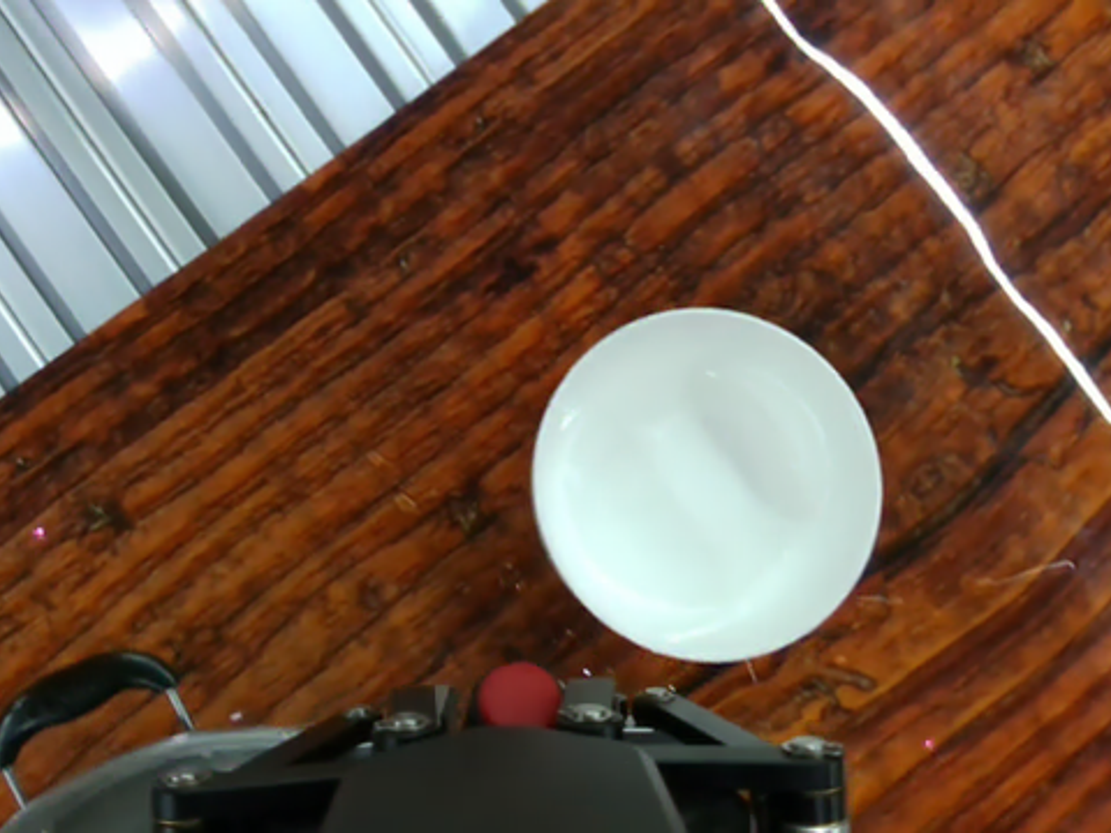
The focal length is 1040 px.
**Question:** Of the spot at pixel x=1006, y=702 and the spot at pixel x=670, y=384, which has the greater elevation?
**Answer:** spot at pixel x=670, y=384

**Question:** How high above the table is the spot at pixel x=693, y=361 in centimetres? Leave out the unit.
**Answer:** 4.1

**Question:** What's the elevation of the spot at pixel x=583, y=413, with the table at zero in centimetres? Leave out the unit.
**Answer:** 4.2

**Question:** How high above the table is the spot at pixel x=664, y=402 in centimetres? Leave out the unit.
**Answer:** 2.1

